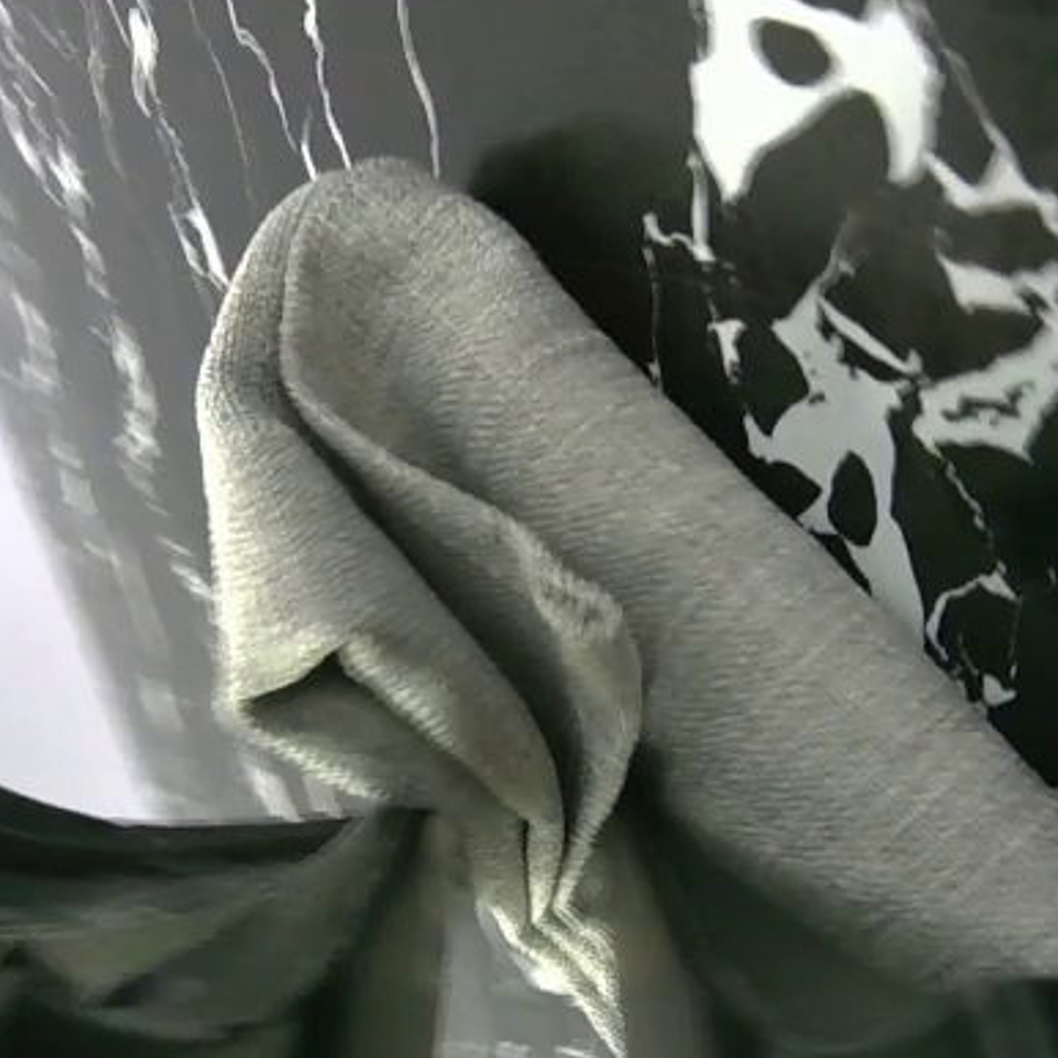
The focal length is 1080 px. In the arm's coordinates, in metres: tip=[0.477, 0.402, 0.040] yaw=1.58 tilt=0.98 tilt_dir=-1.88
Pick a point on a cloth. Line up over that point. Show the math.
Cloth: at (513, 615)
Going straight down, the gripper lands at: (647, 731)
Gap right in the image ≈ 0.006 m (measured in the arm's xy plane; from this camera angle, the point appears left of the landing spot)
Gap up in the image ≈ 0.035 m
Image right, in the arm's axes = (cos(yaw), sin(yaw)) = (cos(1.58), sin(1.58)) = (-0.009, 1.000)
Image up, in the arm's axes = (-sin(yaw), cos(yaw)) = (-1.000, -0.009)
Move = gap right × image right + gap up × image up = 0.006 × (-0.009, 1.000) + 0.035 × (-1.000, -0.009) = (-0.035, 0.006) m
Goal = tip + move = (0.477, 0.402) + (-0.035, 0.006) = (0.442, 0.408) m
Distance to move = √((-0.035)² + 0.006²) = 0.036 m
Lined up before the move (within 0.02 m)? 0.036 ≥ 0.02, so no
